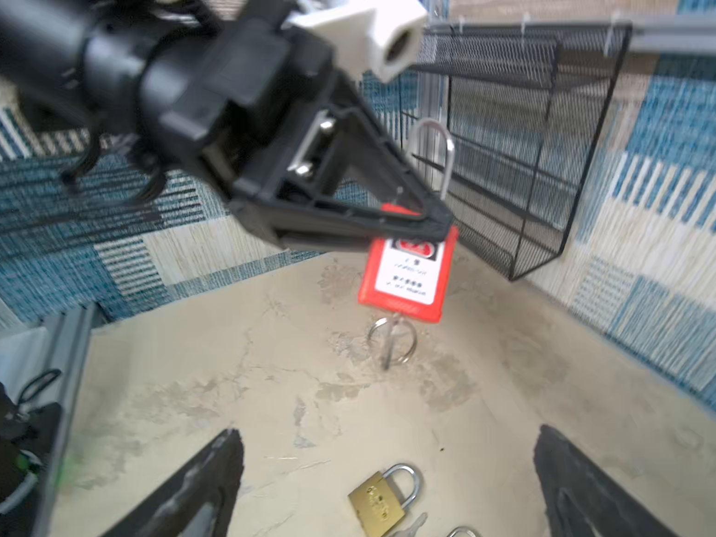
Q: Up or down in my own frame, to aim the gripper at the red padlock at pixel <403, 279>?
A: up
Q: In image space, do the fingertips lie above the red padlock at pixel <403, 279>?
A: no
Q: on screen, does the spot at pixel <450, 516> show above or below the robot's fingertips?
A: below
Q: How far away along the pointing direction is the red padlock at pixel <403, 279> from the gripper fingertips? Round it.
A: 6cm
